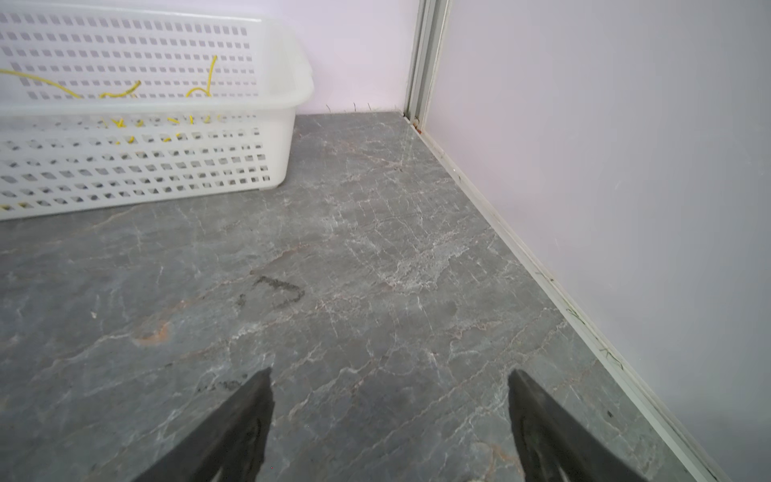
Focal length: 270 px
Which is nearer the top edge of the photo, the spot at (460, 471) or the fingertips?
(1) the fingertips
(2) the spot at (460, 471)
1
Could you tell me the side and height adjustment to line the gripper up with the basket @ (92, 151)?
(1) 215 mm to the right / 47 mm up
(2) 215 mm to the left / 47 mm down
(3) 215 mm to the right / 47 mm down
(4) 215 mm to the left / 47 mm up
4
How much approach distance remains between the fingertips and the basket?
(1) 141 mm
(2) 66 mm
1
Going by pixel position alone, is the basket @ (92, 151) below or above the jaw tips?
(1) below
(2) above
2
